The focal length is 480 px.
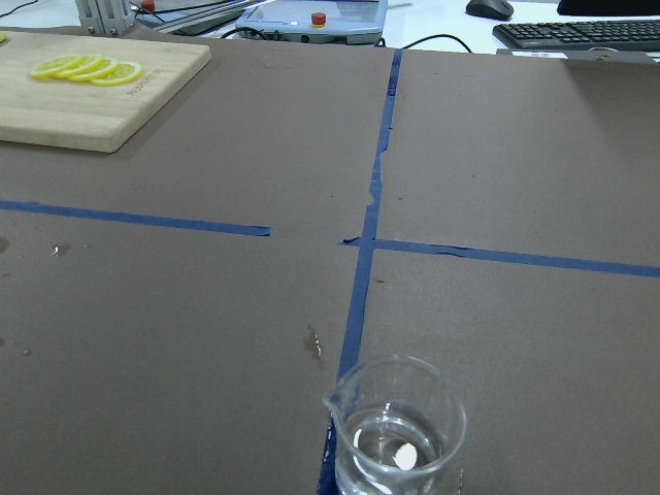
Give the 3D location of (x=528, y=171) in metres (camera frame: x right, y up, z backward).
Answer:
(0.171, 0.065, -0.414)

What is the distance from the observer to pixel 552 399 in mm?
249

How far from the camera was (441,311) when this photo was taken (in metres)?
0.294

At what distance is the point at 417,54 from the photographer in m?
0.622

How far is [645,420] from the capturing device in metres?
0.241

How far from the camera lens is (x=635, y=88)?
1.804 feet

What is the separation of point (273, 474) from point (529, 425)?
12.8cm

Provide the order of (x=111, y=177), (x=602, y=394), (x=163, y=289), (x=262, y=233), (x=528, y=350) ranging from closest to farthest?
(x=602, y=394), (x=528, y=350), (x=163, y=289), (x=262, y=233), (x=111, y=177)

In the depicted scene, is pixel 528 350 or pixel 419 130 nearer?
pixel 528 350

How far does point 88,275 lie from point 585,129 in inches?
18.23

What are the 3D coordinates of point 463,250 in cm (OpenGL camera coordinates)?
(9.3, -0.3, -33.7)

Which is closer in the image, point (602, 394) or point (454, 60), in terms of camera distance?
point (602, 394)

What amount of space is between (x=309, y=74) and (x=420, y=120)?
163mm

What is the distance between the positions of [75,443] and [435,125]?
0.400 meters

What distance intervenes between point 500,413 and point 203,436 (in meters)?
0.149

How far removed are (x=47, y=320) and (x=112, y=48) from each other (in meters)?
0.421

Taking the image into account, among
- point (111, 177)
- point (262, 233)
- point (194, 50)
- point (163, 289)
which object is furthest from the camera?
point (194, 50)

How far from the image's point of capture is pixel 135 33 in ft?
2.128

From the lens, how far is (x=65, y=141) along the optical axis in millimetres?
429

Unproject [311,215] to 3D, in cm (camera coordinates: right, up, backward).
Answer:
(-1.5, 2.4, -36.6)

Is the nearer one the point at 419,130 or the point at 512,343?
the point at 512,343

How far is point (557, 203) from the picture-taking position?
0.379 meters

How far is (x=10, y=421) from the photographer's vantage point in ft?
0.777
